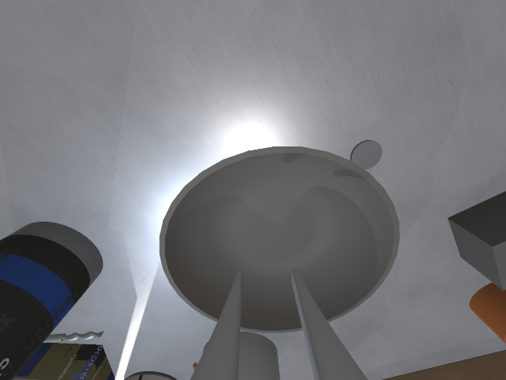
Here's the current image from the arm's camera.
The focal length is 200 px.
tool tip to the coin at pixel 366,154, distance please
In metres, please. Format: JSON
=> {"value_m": 0.093}
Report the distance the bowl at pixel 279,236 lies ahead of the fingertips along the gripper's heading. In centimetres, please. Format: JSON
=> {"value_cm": 4.1}
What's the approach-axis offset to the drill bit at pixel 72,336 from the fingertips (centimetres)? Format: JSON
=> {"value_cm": 4.5}
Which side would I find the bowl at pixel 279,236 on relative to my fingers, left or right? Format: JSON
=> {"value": "right"}
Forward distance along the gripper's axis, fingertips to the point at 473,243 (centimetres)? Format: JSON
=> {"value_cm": 2.6}
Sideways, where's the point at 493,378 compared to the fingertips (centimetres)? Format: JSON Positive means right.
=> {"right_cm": 23.9}
